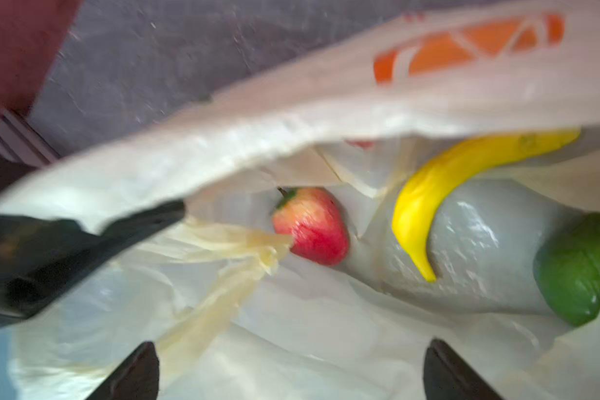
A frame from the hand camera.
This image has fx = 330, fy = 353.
Should I tell a person facing the camera to turn to their left from the green fruit @ (583, 269) to find the red apple?
A: no B: yes
A
For someone opposite the camera, to bring the red apple closer to the banana, should I say move it to your left or right?
A: right B: left
B
Picture a shutter sliding up over the image from the bottom. Which gets covered first: the green fruit @ (583, 269) or the banana?
A: the green fruit B: the banana
A
Would someone who claims the banana lies right of the image centre be mistaken?
A: no B: yes
A
Discarding the one that sits lower in the picture, which of the banana or the green fruit @ (583, 269) is kept?
A: the green fruit B: the banana
B
To move the green fruit @ (583, 269) away from the middle of the image, do I slide it right or left?
A: left B: right
B
